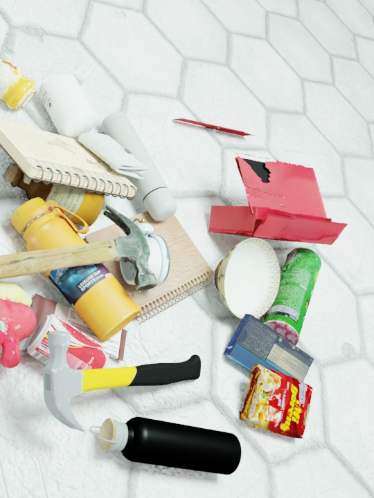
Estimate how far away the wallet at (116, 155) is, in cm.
109.5
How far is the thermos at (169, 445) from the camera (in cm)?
89.8
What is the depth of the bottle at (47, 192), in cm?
101.5
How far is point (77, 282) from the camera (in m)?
0.913
